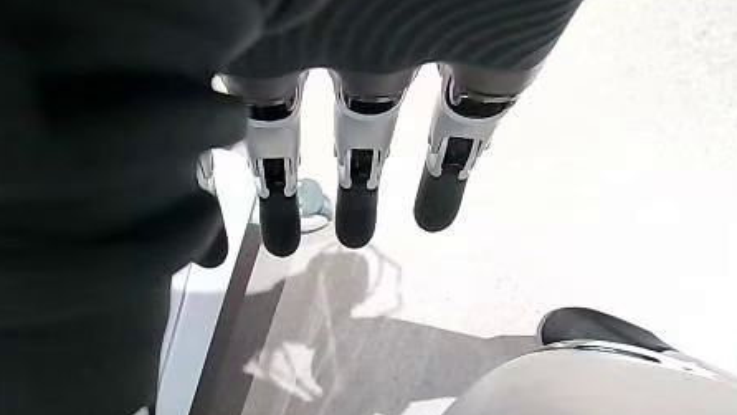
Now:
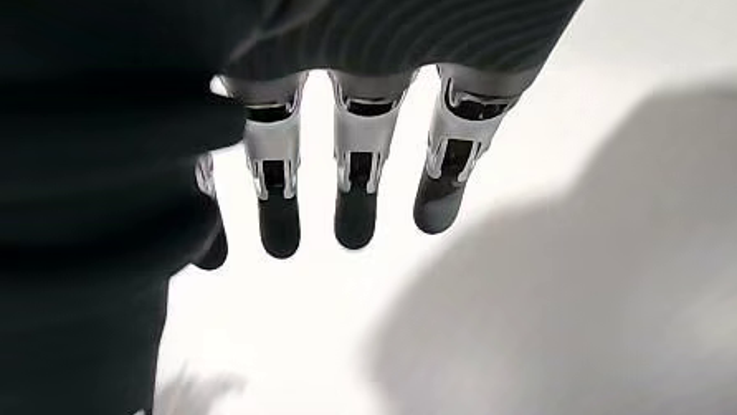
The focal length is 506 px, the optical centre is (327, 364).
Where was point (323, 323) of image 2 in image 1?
[517, 171]
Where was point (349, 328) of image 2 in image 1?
[549, 174]
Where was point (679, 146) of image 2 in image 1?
out of view
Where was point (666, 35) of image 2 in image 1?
out of view
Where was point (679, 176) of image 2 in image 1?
out of view
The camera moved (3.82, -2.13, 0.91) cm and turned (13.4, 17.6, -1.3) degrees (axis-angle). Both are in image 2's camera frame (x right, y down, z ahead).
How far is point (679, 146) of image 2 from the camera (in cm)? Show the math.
Match in image 1: out of view, so can't triangulate
Estimated depth ≈ 62.8 cm
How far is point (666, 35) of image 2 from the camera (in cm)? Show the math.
Match in image 1: out of view, so can't triangulate
Estimated depth ≈ 65.0 cm
